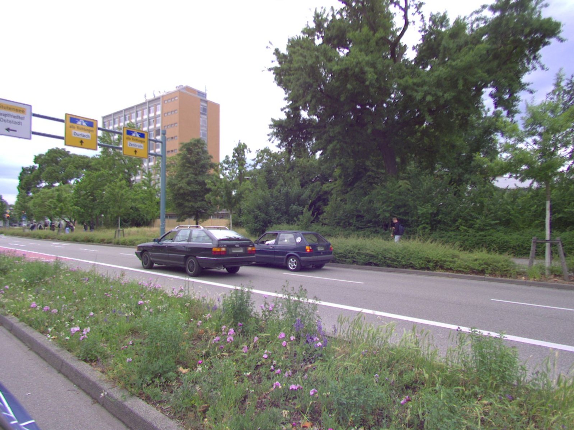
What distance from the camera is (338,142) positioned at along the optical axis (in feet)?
69.2

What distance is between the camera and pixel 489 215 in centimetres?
1689

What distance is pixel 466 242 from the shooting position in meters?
16.9

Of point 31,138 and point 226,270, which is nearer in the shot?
point 226,270

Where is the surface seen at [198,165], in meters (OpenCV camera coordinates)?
(-10.09, -5.51, 40.71)

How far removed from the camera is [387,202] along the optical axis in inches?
867

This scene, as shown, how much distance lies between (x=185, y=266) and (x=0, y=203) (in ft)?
231

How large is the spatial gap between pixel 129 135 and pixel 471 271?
20.3 meters

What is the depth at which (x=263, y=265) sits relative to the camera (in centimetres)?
967

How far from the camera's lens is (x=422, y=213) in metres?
18.3

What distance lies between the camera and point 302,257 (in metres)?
11.8

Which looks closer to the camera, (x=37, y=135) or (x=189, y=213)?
(x=37, y=135)

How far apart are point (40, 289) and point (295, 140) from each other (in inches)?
771

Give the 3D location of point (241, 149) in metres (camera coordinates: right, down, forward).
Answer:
(-5.68, -7.96, 44.80)

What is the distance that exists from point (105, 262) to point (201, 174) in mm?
30255

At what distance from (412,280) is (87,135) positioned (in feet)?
62.2

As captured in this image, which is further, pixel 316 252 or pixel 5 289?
pixel 316 252

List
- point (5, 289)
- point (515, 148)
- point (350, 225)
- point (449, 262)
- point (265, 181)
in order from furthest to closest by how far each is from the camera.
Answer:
point (265, 181) → point (350, 225) → point (449, 262) → point (515, 148) → point (5, 289)

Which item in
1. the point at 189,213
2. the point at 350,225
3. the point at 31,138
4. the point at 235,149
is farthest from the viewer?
the point at 235,149

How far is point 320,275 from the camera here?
1127cm

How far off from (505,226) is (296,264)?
36.2 ft

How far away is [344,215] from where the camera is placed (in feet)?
84.2

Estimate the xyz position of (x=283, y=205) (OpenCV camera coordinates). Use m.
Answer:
(-0.33, -0.82, 32.42)
